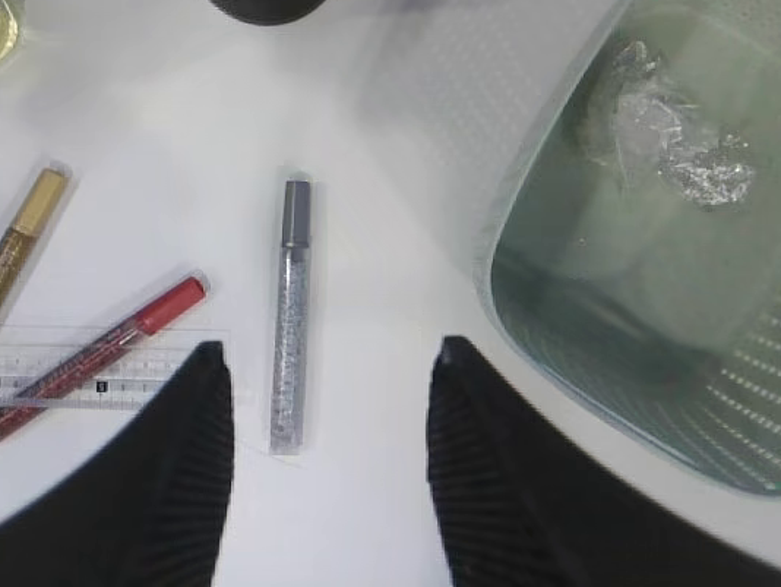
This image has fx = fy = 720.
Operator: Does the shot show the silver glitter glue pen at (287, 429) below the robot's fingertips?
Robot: Yep.
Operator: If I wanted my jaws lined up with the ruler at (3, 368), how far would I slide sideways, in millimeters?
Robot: 152 mm to the left.
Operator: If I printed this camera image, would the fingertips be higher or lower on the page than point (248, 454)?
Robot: Higher.
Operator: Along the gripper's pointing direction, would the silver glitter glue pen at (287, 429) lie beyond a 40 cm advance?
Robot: Nope.
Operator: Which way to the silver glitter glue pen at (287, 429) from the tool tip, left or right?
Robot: Left.
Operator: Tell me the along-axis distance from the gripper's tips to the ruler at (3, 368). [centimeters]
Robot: 18.8 cm.
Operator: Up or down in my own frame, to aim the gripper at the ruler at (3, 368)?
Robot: Down.
